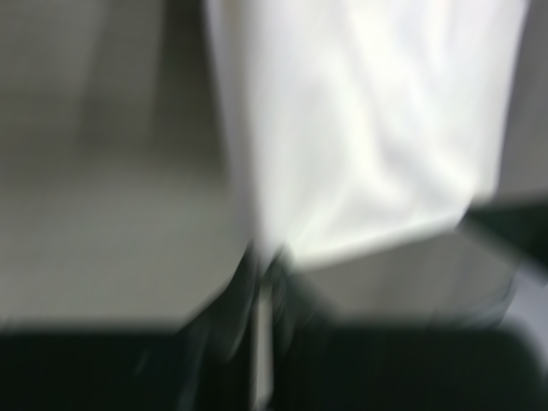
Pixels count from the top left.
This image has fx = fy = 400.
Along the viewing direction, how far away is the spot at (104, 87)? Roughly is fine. 0.15 meters
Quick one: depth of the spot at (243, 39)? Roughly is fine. 0.15 meters
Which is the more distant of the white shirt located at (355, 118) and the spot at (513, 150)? The spot at (513, 150)
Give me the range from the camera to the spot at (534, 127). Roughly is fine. 0.44 meters
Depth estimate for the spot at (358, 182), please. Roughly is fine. 0.21 meters
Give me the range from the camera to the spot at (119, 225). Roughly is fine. 0.18 meters
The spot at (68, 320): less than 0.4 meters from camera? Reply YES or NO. YES
